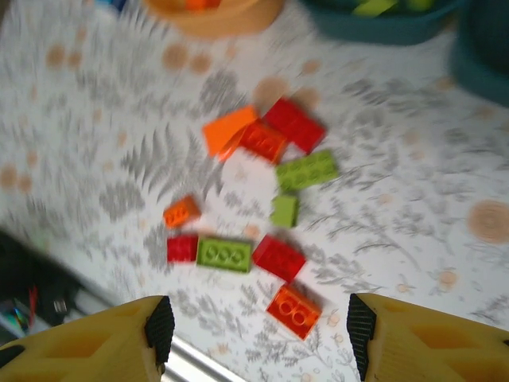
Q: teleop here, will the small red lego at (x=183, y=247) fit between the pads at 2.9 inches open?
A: yep
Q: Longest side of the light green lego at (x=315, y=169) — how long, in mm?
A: It's about 63 millimeters long.
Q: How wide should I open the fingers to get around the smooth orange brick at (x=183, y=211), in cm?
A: That'd be about 2.6 centimeters.
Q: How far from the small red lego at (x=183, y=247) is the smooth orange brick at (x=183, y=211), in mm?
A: It's about 42 millimeters.
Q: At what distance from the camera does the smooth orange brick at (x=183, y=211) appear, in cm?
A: I'd estimate 34.8 centimeters.
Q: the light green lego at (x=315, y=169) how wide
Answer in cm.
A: It's about 3.2 centimeters across.
